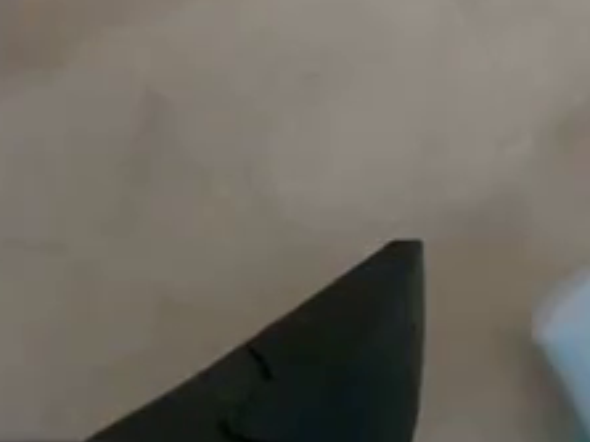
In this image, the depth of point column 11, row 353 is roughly one hundred twenty millimetres.
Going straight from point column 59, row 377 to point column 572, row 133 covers eighty-two millimetres.
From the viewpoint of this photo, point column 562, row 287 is one hundred thirty-four millimetres away.
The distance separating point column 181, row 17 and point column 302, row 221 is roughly thirty-three millimetres.
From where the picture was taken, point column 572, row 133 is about one hundred thirty-four millimetres away.
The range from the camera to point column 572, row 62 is one hundred thirty-three millimetres.
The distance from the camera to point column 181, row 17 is one hundred twenty-two millimetres.
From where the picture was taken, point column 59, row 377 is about one hundred twenty-two millimetres away.
